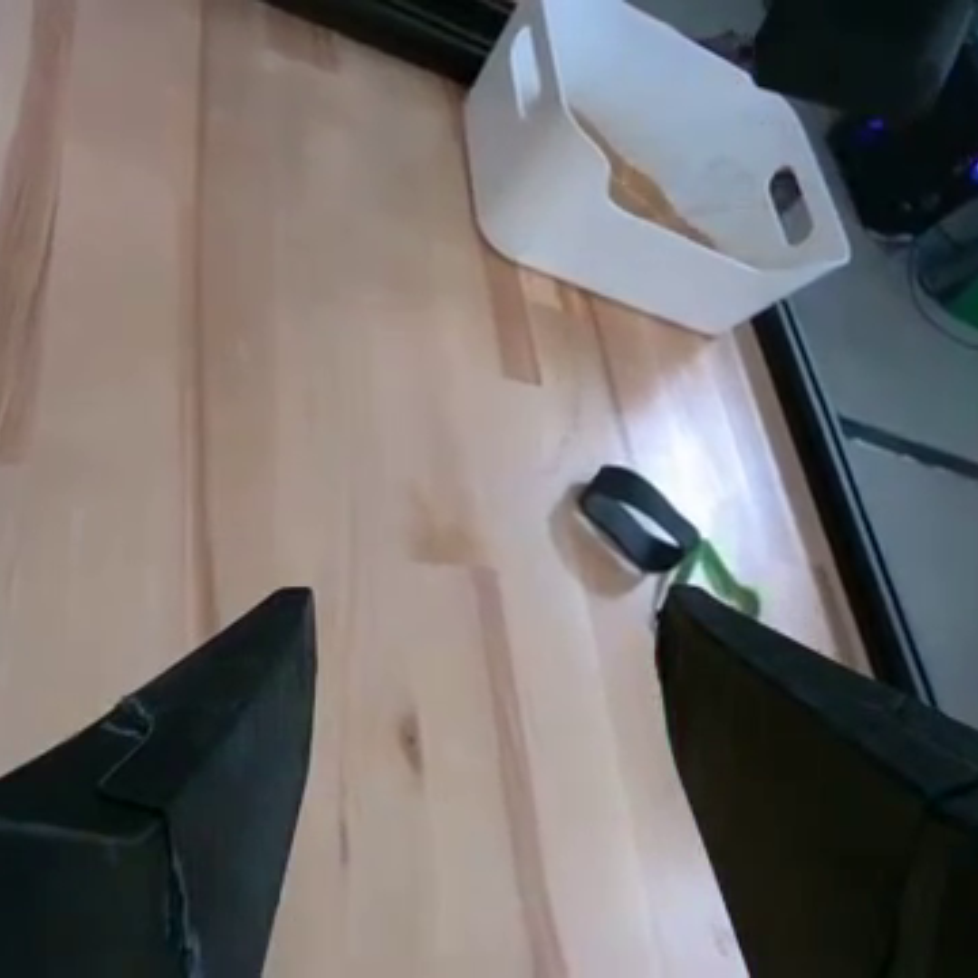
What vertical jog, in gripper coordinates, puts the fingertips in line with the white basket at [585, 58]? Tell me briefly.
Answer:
The gripper should go 0.106m up.
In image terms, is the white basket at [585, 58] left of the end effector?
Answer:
no
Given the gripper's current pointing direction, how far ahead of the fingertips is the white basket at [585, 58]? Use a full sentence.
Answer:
The white basket at [585, 58] lies ahead of the gripper tips, along the gripper axis, by 0.420m.
